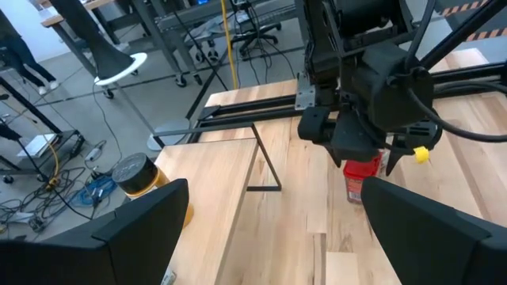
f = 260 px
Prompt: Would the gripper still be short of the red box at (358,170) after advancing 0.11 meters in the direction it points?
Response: Yep.

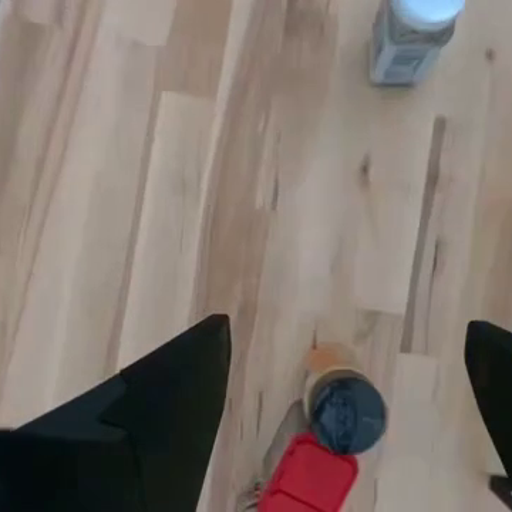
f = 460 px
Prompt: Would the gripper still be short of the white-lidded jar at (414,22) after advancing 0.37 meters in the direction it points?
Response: Nope.

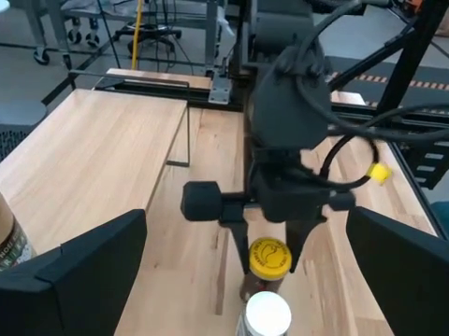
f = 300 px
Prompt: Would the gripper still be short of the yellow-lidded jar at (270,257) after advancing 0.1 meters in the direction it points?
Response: Yep.

